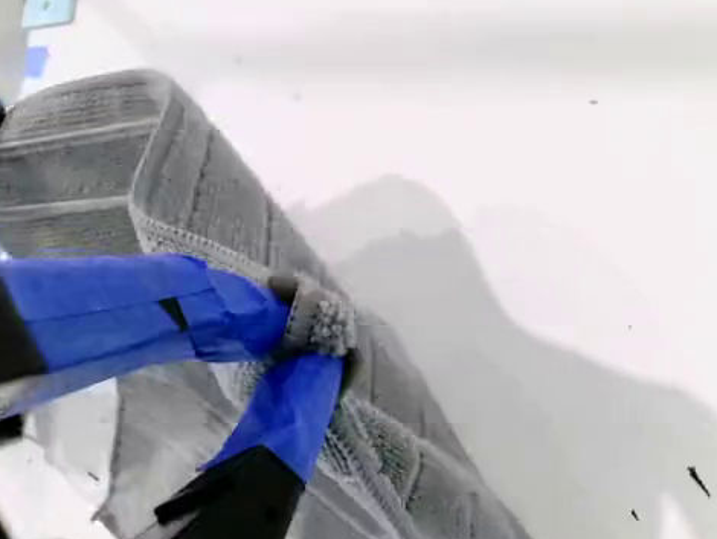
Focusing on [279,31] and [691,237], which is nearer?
[691,237]

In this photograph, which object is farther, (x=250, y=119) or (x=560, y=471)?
(x=250, y=119)

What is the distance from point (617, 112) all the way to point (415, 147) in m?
0.071

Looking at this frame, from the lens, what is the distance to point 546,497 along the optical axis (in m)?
0.210

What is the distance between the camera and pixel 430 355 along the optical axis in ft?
0.767

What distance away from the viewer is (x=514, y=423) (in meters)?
0.215

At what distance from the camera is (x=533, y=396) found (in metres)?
0.212

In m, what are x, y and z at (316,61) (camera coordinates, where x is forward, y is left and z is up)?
(0.275, 0.017, 0.082)

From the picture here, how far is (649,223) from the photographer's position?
20.0cm

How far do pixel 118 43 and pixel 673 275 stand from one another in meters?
0.286

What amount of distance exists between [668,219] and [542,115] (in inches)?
2.05

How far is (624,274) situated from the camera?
20.2 centimetres

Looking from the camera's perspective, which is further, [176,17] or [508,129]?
[176,17]

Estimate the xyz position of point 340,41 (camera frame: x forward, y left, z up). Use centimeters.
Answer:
(26.7, 0.7, 8.8)

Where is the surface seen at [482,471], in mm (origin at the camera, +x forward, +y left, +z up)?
(221, -40, -65)

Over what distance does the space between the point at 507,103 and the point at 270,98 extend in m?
0.107

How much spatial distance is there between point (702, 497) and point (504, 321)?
0.074m

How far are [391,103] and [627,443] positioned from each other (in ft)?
0.466

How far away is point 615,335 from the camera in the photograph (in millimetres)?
200

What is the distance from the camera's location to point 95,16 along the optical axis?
36.5cm

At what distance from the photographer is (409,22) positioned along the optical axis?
24.8cm
